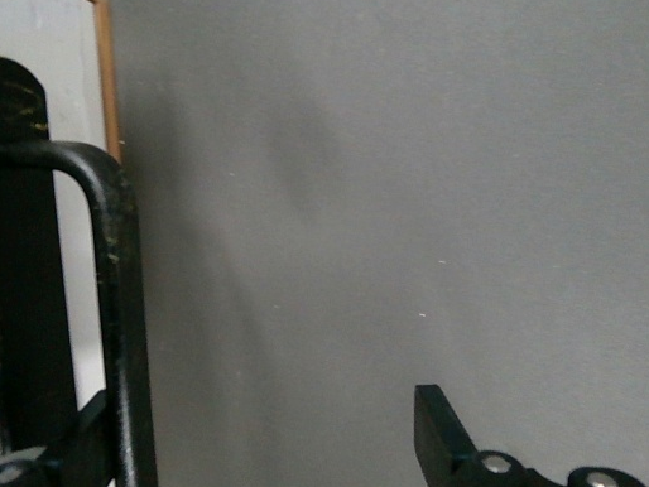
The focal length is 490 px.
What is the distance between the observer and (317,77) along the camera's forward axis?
0.859 ft

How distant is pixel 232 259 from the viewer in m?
0.289

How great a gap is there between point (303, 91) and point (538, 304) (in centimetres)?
17.1

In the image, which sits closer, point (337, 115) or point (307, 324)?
point (337, 115)

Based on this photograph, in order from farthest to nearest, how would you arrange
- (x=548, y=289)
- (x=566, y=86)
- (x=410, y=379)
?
(x=410, y=379) > (x=548, y=289) > (x=566, y=86)

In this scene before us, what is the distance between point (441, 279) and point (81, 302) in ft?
0.595

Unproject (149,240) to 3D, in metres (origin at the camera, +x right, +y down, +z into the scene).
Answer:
(-0.107, -0.002, 0.294)

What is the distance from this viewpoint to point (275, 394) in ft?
0.988

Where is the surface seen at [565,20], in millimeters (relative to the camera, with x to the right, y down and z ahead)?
(117, -109, 239)

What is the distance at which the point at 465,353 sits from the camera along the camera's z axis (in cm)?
27.9

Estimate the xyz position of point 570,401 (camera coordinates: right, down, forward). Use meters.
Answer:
(0.135, 0.087, 0.275)

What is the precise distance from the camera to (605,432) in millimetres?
275

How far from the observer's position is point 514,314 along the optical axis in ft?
0.887

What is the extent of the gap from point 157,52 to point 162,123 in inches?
1.56

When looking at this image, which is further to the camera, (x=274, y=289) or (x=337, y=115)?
(x=274, y=289)

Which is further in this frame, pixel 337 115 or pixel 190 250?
pixel 190 250

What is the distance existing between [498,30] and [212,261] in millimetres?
199

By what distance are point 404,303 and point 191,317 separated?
5.10 inches

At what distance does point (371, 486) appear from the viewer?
0.303 m

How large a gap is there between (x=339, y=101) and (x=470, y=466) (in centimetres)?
20.0

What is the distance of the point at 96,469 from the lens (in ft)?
0.416

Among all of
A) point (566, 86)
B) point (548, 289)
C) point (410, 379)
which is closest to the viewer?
point (566, 86)

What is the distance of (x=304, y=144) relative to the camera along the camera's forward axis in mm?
270
